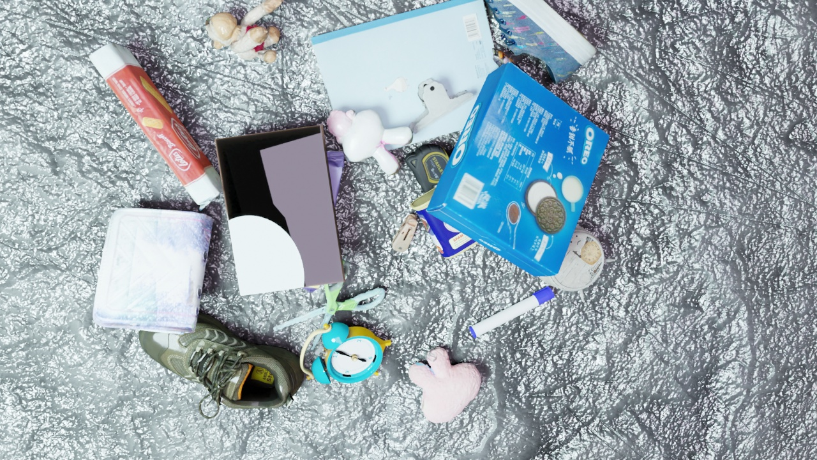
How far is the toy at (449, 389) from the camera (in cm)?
90.2
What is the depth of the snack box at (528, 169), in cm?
81.7
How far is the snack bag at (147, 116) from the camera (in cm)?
76.0
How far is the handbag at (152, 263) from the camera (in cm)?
77.0
